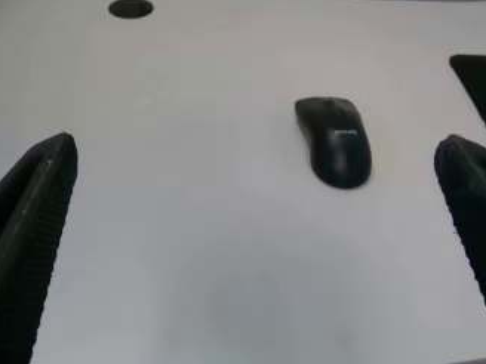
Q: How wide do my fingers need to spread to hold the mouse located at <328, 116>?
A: about 5 cm
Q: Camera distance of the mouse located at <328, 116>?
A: about 44 cm
